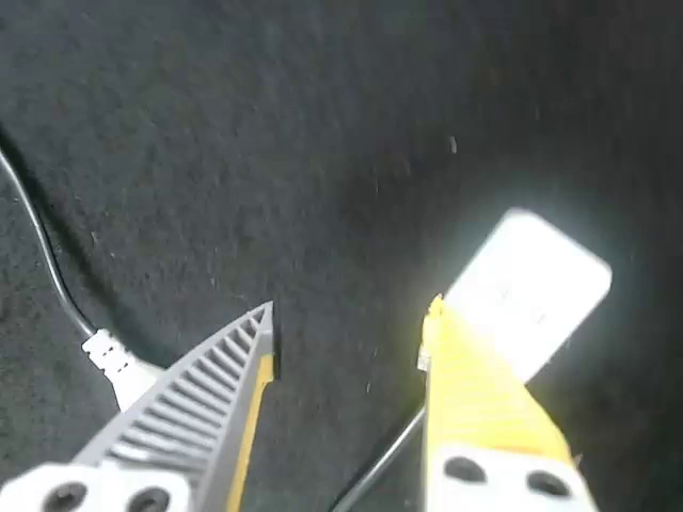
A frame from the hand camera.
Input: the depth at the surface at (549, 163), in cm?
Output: 14.6 cm
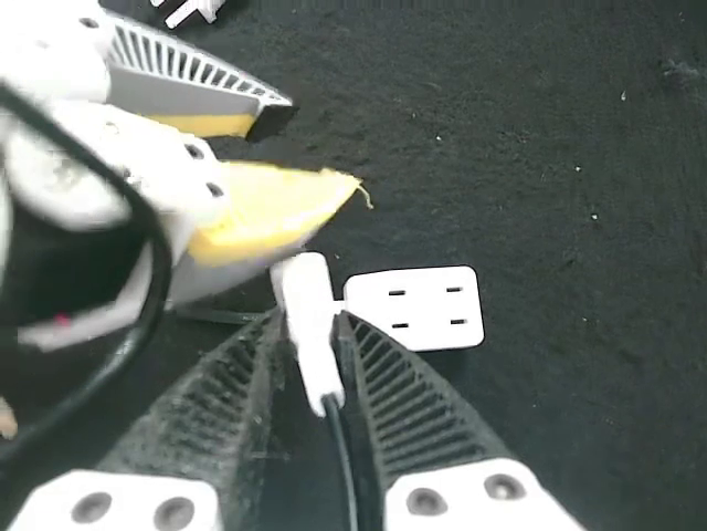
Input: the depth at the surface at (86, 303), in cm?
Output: 9.5 cm
